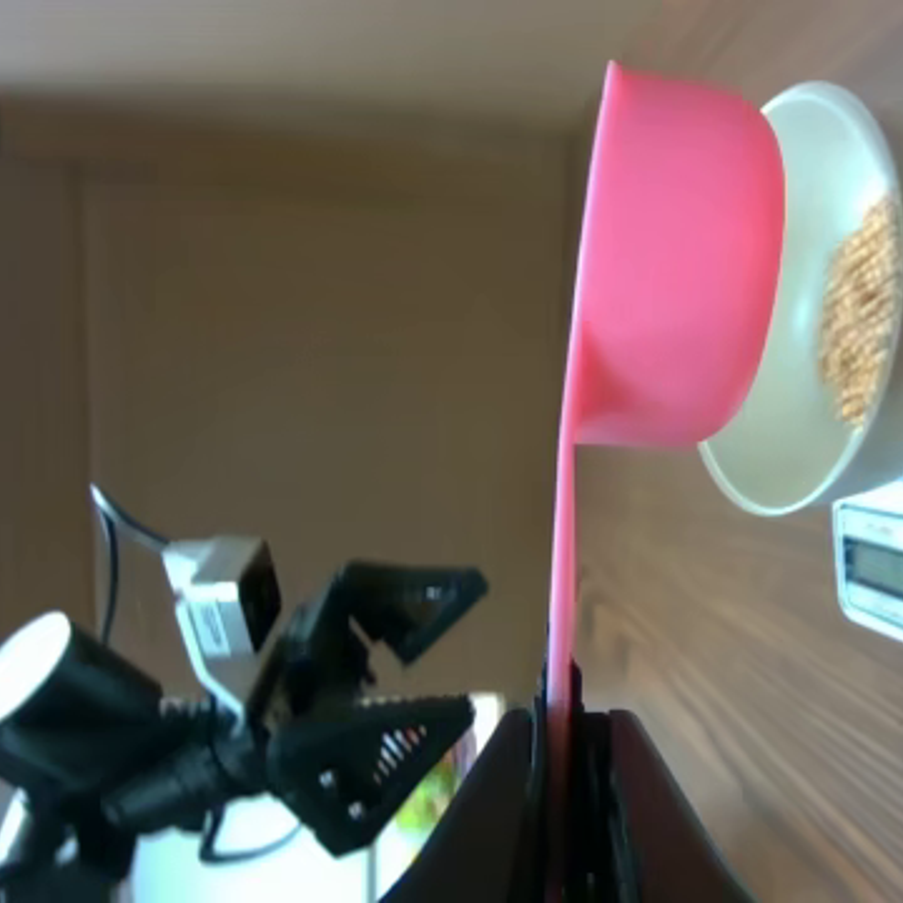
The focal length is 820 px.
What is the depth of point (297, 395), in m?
1.017
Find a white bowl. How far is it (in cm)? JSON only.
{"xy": [791, 460], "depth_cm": 37.4}
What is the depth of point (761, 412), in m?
0.396
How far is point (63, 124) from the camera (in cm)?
91.6
